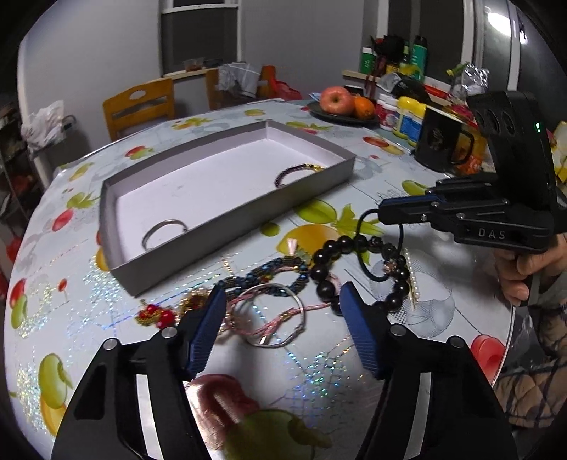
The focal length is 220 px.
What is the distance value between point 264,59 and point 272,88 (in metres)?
0.322

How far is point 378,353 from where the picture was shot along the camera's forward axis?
0.065 m

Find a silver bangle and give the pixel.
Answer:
[280, 318]

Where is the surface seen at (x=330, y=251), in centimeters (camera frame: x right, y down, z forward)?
(3.9, 1.4, 17.8)

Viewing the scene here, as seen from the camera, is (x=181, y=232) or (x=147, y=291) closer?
(x=147, y=291)

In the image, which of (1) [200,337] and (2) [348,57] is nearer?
(1) [200,337]

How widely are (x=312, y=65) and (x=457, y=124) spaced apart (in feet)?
3.947

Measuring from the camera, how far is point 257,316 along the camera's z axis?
0.147 metres

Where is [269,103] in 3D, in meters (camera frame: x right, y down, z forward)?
(-0.047, -0.433, 0.633)

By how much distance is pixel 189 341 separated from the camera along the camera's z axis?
70 millimetres

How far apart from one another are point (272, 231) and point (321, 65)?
1.335 m

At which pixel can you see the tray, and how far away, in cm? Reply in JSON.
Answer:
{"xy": [226, 219], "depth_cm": 17.3}

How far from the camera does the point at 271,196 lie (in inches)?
7.63

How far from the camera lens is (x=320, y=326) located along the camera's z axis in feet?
0.466

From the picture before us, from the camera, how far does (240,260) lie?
0.182 m

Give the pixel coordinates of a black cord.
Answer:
[365, 244]

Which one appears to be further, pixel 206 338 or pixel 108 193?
pixel 108 193

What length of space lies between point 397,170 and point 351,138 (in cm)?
14.3

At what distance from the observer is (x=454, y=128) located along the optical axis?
0.270m

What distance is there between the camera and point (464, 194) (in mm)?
141
